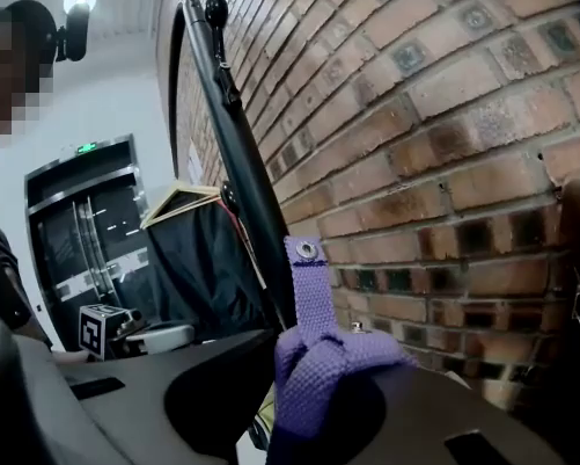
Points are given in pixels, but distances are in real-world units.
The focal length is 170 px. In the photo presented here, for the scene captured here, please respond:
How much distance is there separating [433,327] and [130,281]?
2.97 m

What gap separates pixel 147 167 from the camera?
6.728ft

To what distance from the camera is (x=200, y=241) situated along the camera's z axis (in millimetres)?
723

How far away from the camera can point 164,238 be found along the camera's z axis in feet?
2.31

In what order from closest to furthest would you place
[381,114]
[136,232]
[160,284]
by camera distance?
[381,114], [160,284], [136,232]

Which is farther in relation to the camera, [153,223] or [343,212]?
[153,223]

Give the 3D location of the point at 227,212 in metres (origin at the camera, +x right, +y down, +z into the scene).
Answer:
(-0.273, -0.088, 0.737)

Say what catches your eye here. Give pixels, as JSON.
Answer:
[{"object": "knobbed hook", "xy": [217, 5]}]

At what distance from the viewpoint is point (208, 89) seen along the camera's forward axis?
4.27 inches

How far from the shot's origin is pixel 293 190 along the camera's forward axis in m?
0.42

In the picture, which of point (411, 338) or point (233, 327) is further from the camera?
point (233, 327)

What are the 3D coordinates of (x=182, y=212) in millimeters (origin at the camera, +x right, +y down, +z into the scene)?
(-497, -95, 728)

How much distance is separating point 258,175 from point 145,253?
2742 millimetres

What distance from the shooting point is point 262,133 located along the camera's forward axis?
442 millimetres

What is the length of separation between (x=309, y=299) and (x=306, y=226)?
0.34 m

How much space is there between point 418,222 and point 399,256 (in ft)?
0.22

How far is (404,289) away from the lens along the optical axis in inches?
10.56

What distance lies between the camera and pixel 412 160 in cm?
20.4
